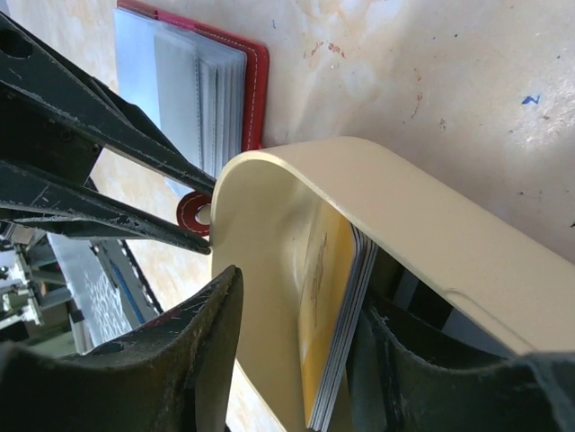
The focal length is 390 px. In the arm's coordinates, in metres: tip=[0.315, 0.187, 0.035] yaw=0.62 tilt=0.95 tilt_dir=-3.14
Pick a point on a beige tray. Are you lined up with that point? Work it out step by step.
Beige tray: pixel (547, 310)
Spot straight below the gripper: (304, 266)
Gap right in the picture ≈ 0.086 m
Gap up in the picture ≈ 0.032 m, after correcting for the viewing angle (in raw pixels, the point is below the landing spot)
Picture right, in the arm's axes = (cos(yaw), sin(yaw)) = (cos(0.62), sin(0.62)) = (0.814, 0.581)
Picture up, in the arm's axes = (-sin(yaw), cos(yaw)) = (-0.581, 0.814)
Move = gap right × picture right + gap up × picture up = 0.086 × (0.814, 0.581) + 0.032 × (-0.581, 0.814) = (0.051, 0.076) m
Target = tip + move = (0.315, 0.187) + (0.051, 0.076) = (0.366, 0.263) m
Length of the move = √(0.051² + 0.076²) = 0.092 m
Lined up (within 0.02 m)? 0.092 ≥ 0.02, so no
